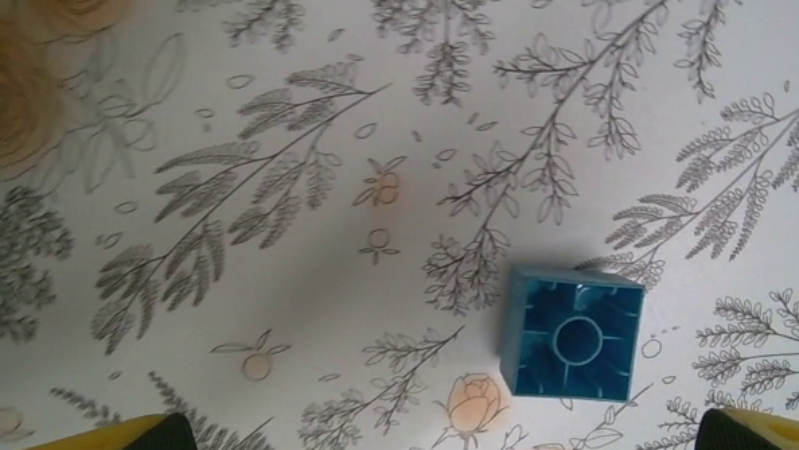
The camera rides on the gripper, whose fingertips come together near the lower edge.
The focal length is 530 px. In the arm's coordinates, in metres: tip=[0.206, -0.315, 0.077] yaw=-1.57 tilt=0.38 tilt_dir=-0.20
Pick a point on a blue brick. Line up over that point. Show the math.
Blue brick: pixel (572, 333)
Spot straight below the gripper: (426, 344)
Gap right in the image ~ 0.039 m
Gap up in the image ~ 0.006 m
Image right, in the arm's axes = (cos(yaw), sin(yaw)) = (cos(-1.57), sin(-1.57)) = (0.001, -1.000)
Image up, in the arm's axes = (-sin(yaw), cos(yaw)) = (1.000, 0.001)
Move = gap right * image right + gap up * image up = 0.039 * (0.001, -1.000) + 0.006 * (1.000, 0.001) = (0.006, -0.039) m
Target = tip + move = (0.206, -0.315) + (0.006, -0.039) = (0.212, -0.354) m
Distance to move = sqrt(0.006**2 + (-0.039)**2) = 0.039 m
Lined up to begin with (within 0.02 m)? 0.039 >= 0.02, so no
